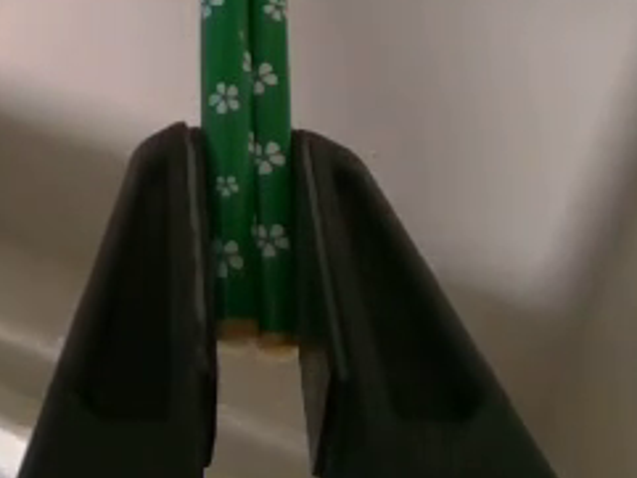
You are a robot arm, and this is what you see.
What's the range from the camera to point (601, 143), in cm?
43.4
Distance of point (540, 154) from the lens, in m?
0.433
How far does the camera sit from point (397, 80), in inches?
16.4
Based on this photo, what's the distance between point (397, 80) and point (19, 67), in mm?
186
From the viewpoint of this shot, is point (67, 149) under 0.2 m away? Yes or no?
No
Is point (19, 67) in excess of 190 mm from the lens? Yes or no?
Yes
